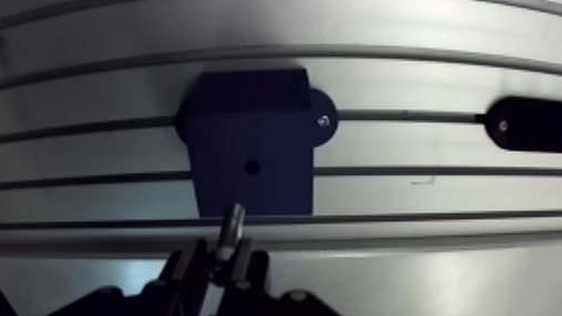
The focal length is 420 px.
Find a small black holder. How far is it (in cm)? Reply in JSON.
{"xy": [253, 121], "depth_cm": 23.2}
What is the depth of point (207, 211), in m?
0.27
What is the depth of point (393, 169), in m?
0.34
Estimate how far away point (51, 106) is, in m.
0.29
